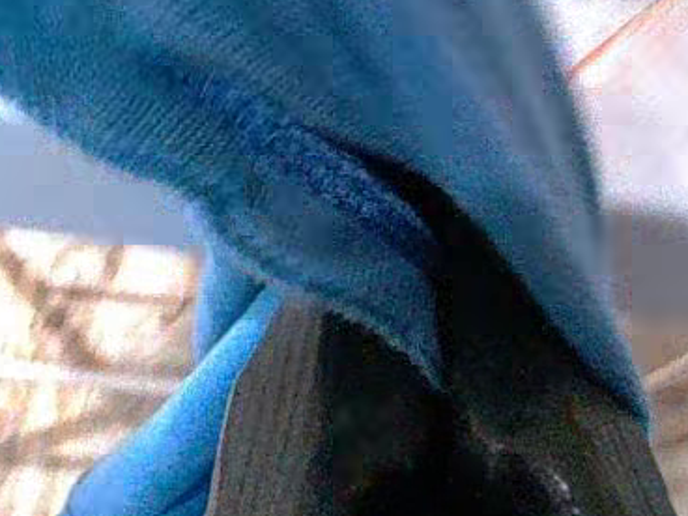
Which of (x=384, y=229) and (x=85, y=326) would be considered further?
(x=85, y=326)

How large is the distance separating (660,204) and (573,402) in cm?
14.7

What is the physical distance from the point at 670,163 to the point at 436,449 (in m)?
0.168

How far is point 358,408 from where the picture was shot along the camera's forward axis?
6.1 cm

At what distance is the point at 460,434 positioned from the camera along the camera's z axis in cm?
6.2

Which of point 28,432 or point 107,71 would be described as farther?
point 28,432

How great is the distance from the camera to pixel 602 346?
0.066 metres

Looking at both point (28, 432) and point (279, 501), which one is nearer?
point (279, 501)

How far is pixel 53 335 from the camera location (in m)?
0.972

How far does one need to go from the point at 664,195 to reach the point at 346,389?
6.30 inches

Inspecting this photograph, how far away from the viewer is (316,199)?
6.2 cm

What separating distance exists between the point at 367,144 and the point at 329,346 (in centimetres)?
1.7

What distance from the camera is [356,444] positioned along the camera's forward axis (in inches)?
2.36

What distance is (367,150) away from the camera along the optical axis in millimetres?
62

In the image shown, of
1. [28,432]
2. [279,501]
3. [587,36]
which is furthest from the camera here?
[28,432]

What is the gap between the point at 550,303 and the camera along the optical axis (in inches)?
2.59

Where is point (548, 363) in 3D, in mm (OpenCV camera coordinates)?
(17, 9, 64)

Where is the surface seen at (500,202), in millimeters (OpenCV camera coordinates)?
(13, -5, 64)

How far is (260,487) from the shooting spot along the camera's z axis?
58 millimetres

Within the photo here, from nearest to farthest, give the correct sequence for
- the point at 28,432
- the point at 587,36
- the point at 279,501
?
1. the point at 279,501
2. the point at 587,36
3. the point at 28,432

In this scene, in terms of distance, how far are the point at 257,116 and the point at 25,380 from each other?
0.966m

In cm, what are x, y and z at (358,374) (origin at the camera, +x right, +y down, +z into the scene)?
(0.1, 0.9, 6.3)
